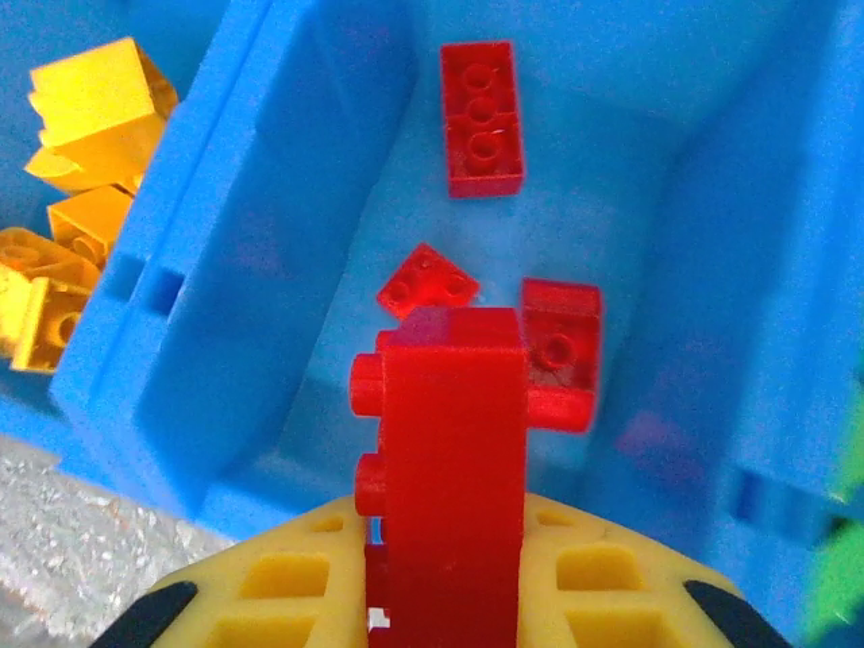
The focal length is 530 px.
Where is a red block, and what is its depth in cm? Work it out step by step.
Position in the image: (478, 80)
Endpoints: (476, 44), (487, 196)
Apparent size = √((487 − 476)² + (196 − 44)²) = 152 px
Real size ≈ 6.7 cm
Distance = focal length × real size / apparent size = 530 × 6.7 / 152 = 23.4 cm
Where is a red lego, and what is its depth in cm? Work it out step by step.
Position in the image: (562, 313)
Endpoints: (561, 282), (561, 429)
Apparent size = 429 − 282 = 147 px
Real size ≈ 6.0 cm
Distance = focal length × real size / apparent size = 530 × 6.0 / 147 = 21.6 cm
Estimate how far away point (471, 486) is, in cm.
6.8
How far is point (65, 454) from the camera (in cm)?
17.7
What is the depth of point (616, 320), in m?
0.229
